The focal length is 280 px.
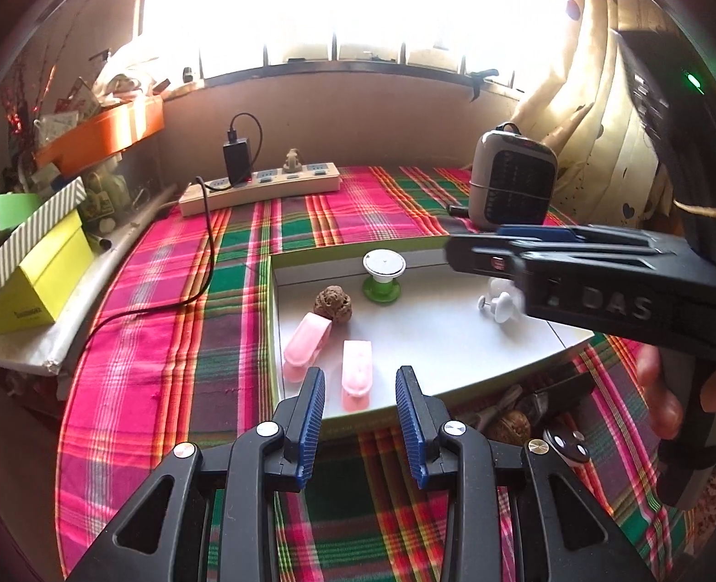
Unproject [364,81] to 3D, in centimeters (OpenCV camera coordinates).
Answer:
(1.3, -41.9, 45.0)

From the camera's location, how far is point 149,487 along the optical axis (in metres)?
0.044

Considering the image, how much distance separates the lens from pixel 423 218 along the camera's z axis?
34.9 cm

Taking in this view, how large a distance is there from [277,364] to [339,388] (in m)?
0.043

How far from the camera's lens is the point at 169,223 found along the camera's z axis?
0.354 m

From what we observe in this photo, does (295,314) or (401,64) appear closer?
(295,314)

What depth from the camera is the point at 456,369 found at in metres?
0.187

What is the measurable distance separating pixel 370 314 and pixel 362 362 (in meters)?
0.065

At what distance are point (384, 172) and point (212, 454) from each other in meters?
0.508

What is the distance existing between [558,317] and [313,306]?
0.549 ft

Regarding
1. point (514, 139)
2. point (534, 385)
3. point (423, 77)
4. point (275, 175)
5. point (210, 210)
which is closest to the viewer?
point (534, 385)

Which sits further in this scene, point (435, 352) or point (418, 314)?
point (418, 314)

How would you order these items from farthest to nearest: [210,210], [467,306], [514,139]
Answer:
[210,210] → [514,139] → [467,306]

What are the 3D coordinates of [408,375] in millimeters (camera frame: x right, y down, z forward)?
(20, 34, 108)

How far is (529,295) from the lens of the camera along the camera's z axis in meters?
0.070

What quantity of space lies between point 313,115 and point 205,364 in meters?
0.506

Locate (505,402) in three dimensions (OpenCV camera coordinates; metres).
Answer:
(0.096, 0.072, 0.155)

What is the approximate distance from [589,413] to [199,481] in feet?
0.830

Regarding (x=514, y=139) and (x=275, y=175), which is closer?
(x=514, y=139)

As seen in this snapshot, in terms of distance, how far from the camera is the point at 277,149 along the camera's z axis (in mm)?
514

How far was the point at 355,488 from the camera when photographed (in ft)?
0.423

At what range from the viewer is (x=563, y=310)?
63mm

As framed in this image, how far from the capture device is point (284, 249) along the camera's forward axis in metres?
0.291
